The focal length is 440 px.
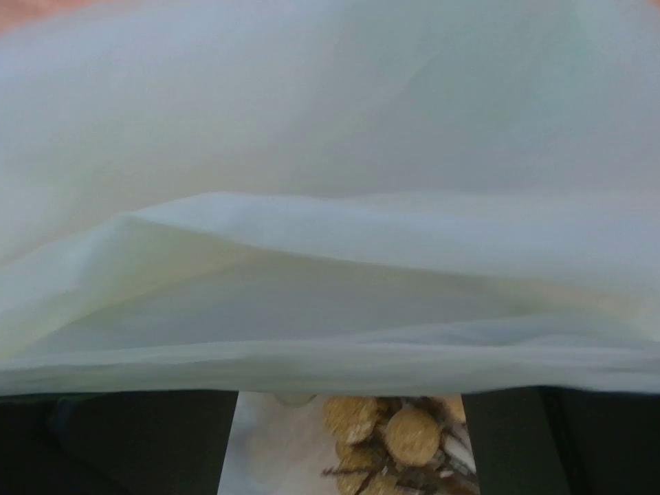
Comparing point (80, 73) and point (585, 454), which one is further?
point (80, 73)

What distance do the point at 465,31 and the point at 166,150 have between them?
150 mm

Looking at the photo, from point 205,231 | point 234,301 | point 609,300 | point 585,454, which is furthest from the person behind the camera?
point 205,231

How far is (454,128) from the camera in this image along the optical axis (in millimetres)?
197

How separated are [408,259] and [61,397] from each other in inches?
5.44

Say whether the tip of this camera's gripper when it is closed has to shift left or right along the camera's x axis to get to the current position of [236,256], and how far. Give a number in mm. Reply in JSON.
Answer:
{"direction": "left", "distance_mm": 46}

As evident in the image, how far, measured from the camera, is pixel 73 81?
23.2cm

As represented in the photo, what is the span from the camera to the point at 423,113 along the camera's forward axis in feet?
0.652

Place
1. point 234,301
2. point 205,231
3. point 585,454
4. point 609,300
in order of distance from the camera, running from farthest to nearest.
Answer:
point 205,231, point 609,300, point 234,301, point 585,454

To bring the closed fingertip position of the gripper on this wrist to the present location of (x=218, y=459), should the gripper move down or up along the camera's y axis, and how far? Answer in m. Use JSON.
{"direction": "down", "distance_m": 0.039}

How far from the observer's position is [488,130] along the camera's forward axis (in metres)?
0.194

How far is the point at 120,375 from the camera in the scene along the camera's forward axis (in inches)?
3.15

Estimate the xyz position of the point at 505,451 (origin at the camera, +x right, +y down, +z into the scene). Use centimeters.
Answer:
(3.7, 4.3, 9.2)

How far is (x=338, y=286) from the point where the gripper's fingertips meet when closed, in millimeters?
31

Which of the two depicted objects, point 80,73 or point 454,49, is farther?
point 80,73

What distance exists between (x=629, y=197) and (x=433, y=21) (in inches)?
4.47

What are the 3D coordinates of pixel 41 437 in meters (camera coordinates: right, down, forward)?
(-0.035, 0.023, 0.054)

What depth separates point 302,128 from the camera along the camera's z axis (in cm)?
20.9

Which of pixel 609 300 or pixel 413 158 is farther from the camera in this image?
pixel 413 158

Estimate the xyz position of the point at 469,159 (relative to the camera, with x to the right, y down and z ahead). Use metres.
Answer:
(0.064, -0.040, 0.198)

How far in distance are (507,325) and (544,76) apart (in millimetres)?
131

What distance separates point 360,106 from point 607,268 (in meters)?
0.125

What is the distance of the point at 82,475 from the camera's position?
6.4 centimetres

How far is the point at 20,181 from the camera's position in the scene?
24.0 centimetres

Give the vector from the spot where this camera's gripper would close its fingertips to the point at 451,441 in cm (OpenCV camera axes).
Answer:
(4.0, 5.7, 1.6)

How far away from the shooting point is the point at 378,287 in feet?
0.583

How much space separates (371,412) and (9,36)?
0.859ft
